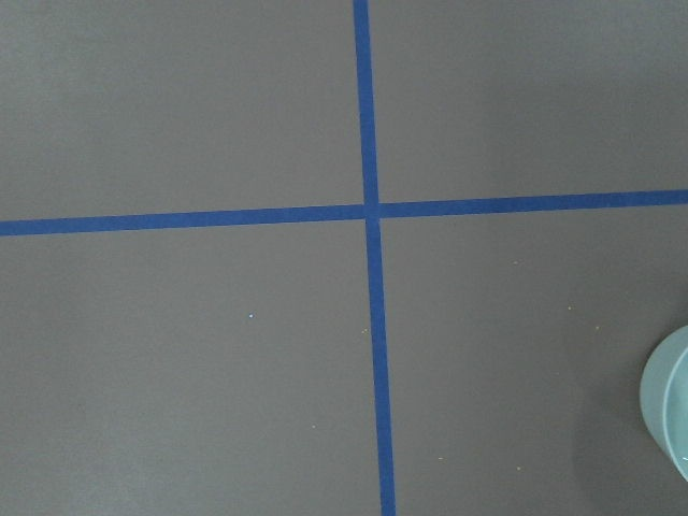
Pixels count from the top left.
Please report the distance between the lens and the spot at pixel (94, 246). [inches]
13.6
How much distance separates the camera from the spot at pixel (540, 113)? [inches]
13.4
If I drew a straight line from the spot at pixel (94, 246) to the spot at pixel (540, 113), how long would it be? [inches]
12.6
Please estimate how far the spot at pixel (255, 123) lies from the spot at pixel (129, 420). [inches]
8.9
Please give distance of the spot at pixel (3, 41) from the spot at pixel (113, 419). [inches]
10.8
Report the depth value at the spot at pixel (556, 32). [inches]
13.4
